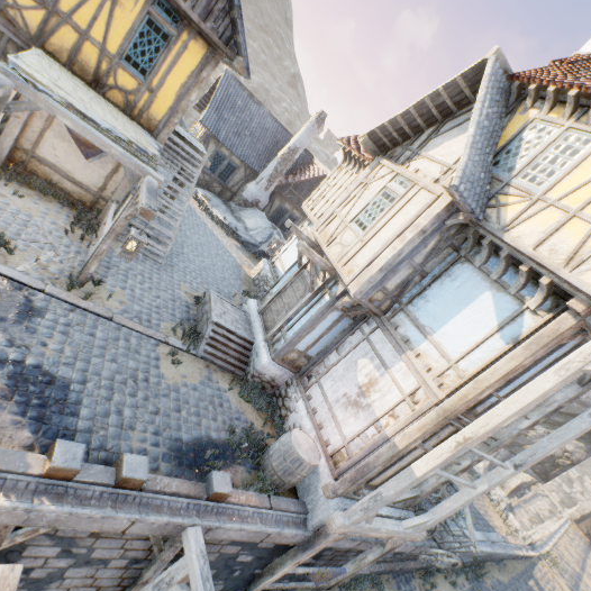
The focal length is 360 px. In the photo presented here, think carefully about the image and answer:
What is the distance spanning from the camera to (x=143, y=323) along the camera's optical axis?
28.9 feet

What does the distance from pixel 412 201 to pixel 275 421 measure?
6.64 meters

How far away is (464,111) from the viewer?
9.53 meters

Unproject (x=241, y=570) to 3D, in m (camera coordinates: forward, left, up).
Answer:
(7.62, 1.21, -6.01)

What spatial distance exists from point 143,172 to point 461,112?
804 centimetres

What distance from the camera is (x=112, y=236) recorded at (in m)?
7.69

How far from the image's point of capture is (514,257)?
298 inches

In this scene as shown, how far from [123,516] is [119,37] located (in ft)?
33.6

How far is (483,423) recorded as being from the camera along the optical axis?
639 centimetres

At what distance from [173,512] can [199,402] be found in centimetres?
266

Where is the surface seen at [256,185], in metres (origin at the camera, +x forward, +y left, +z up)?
(22.22, 2.43, 6.68)

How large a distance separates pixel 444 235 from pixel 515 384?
355 centimetres

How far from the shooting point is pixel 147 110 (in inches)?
383

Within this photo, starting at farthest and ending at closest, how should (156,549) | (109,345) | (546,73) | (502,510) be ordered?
(502,510)
(546,73)
(109,345)
(156,549)

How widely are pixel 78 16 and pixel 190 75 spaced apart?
103 inches

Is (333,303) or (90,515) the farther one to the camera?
(333,303)

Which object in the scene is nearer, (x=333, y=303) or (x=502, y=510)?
(x=333, y=303)

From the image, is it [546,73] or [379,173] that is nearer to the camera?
[546,73]

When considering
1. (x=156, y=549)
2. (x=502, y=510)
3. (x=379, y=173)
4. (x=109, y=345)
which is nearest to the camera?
(x=156, y=549)

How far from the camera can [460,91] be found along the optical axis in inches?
368

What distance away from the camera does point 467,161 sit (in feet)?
24.5

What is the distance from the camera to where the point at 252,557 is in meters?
7.56

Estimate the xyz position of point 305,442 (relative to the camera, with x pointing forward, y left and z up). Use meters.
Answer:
(8.06, -0.20, -3.34)
